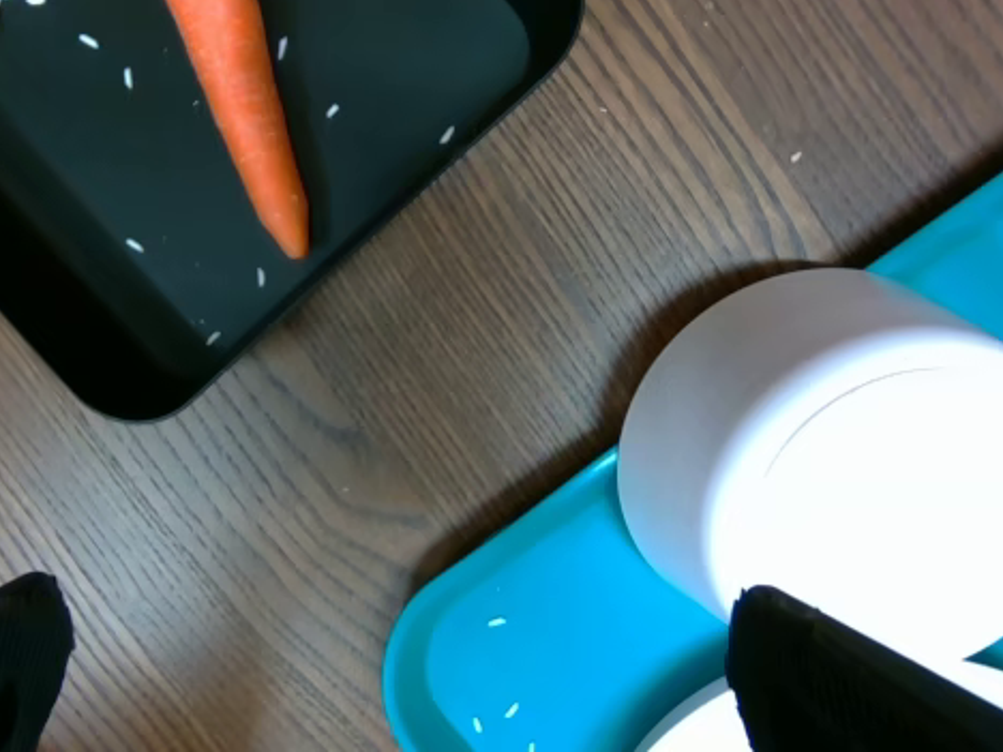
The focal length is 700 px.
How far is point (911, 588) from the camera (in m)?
0.174
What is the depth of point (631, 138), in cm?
22.2
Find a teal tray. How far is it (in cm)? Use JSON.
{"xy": [549, 635], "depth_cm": 24.4}
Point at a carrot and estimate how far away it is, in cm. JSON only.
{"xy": [249, 121], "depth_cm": 21.0}
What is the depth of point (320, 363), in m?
0.242
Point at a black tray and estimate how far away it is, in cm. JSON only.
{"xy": [48, 163], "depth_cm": 23.7}
